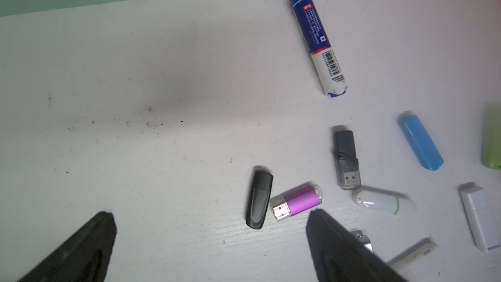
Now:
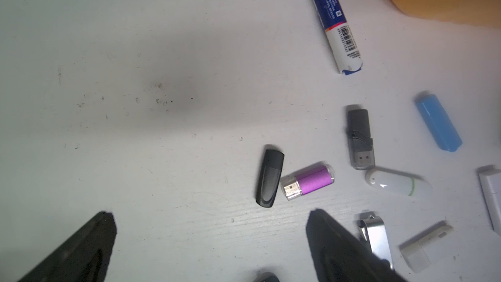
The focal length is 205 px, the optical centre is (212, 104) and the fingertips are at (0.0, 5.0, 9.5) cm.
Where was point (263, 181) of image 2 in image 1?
[252, 203]
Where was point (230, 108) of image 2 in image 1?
[219, 129]
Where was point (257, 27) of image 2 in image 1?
[245, 50]
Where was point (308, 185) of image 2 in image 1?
[297, 206]
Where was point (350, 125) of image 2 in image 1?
[336, 145]
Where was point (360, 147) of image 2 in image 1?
[346, 168]
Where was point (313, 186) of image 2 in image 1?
[301, 207]
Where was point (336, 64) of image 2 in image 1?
[322, 86]
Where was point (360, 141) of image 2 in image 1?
[346, 162]
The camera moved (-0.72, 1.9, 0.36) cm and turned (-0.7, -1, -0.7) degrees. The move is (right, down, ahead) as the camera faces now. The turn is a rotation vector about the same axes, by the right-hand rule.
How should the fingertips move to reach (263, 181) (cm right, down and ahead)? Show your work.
Match in image 1: (252, 203)
Lens distortion: small, but non-square pixels can throw off triangulation
Depth ≈ 19.9 cm
Right of the camera ≈ 4.9 cm
Down from the camera ≈ 7.0 cm
From the fingertips = (right, down, depth) − fingertips = (4.9, 7.0, 19.9) − (0.0, 5.0, 9.5) = (4.9, 2.0, 10.4) cm
Would the fingertips close on that exact spot? no
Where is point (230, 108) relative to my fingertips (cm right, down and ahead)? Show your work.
Match in image 1: (219, 129)
Lens distortion: small, but non-square pixels can throw off triangulation
Depth ≈ 21.0 cm
Right of the camera = (x − centre x) × depth / focal length = (230 − 212) × 21.0 / 205 = 1.8 cm
Down from the camera = (y − centre y) × depth / focal length = (108 − 104) × 21.0 / 205 = 0.4 cm
From the fingertips = (right, down, depth) − fingertips = (1.8, 0.4, 21.0) − (0.0, 5.0, 9.5) = (1.8, -4.6, 11.5) cm
Would the fingertips close on that exact spot? no
